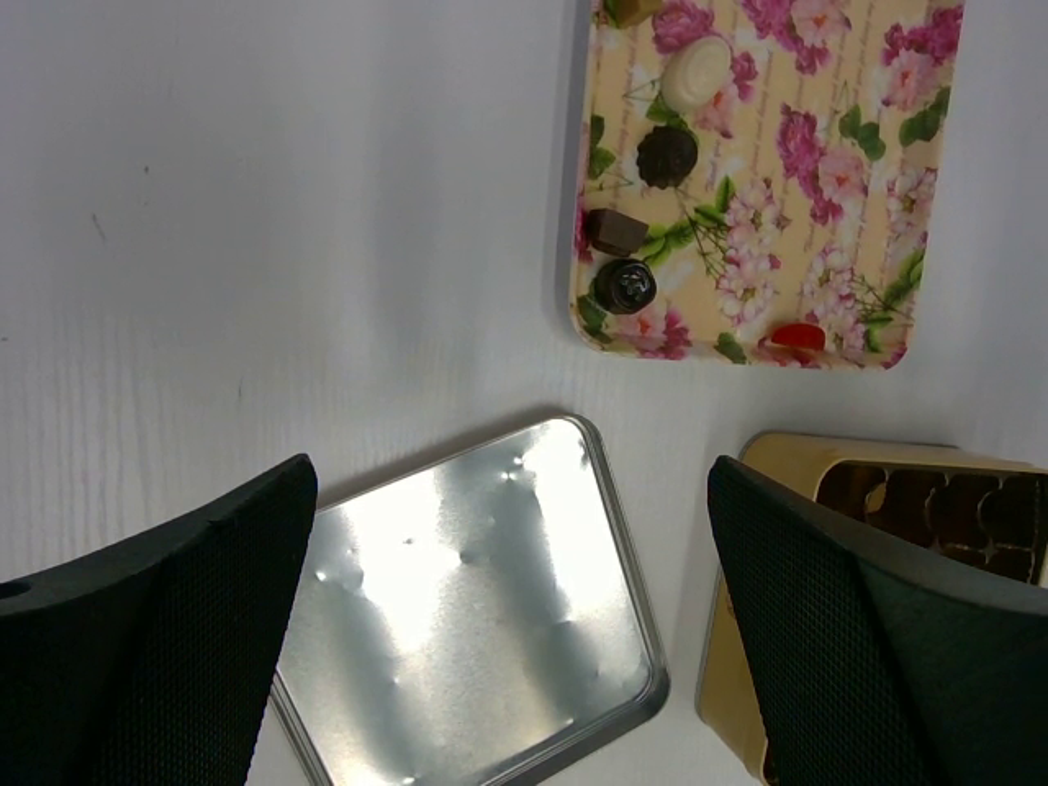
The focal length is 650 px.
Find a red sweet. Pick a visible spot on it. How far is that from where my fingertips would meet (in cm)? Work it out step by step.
Where the fingertips would meet: pixel (511, 475), depth ≈ 14.9 cm
Red sweet: pixel (803, 336), depth ≈ 34.6 cm
Ahead = object depth - fingertip depth = 34.6 - 14.9 = 19.7 cm
Right of the fingertips ≈ 15.4 cm
Down from the fingertips ≈ -5.1 cm
Total distance = √(ahead² + right² + down²) = √(19.7² + 15.4² + (-5.1)²) = 25.5 cm
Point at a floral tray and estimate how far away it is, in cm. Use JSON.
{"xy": [795, 221], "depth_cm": 34.2}
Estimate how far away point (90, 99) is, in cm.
23.9
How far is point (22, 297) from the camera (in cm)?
24.1
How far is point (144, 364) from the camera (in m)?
0.258
